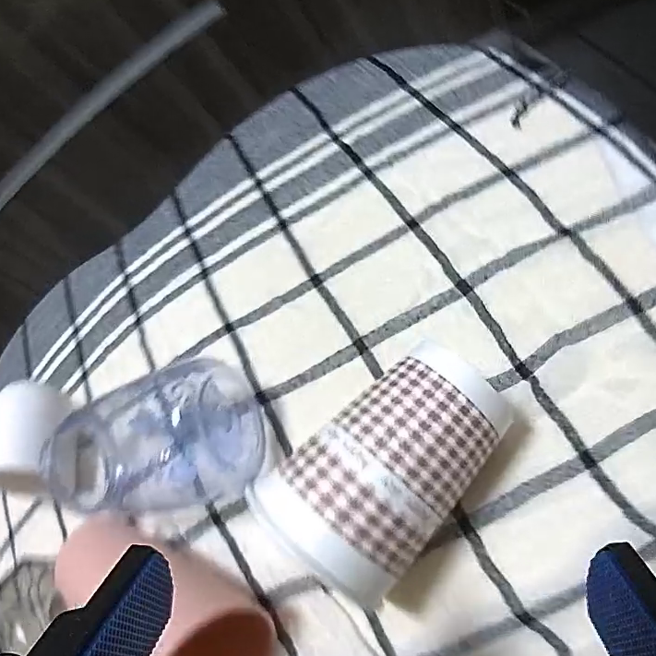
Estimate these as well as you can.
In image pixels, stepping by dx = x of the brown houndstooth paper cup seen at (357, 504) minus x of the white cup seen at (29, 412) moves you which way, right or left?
Right.
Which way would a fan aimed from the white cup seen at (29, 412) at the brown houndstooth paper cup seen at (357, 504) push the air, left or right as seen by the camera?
Right.
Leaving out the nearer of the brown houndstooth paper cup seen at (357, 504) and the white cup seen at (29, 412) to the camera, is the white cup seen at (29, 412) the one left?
Yes.
